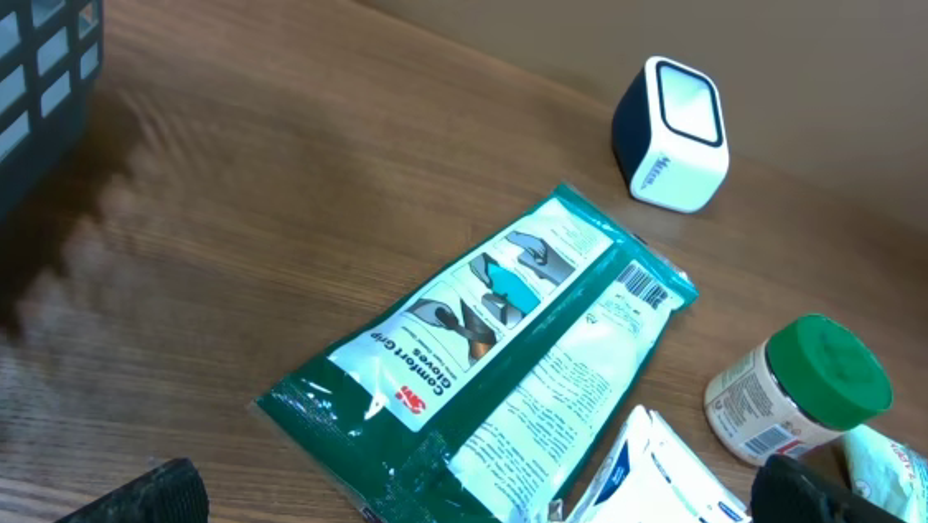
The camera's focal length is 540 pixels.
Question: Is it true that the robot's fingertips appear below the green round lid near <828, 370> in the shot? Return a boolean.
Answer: True

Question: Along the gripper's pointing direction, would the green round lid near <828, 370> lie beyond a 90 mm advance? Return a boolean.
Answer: True

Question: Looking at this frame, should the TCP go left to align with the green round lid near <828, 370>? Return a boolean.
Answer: False

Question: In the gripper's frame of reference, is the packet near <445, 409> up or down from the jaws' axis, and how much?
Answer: Down by 9.8 cm

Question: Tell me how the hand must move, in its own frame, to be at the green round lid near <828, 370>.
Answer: Right by 19.4 cm, down by 9.5 cm, forward by 17.9 cm

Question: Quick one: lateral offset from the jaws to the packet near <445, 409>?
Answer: Left by 1.8 cm

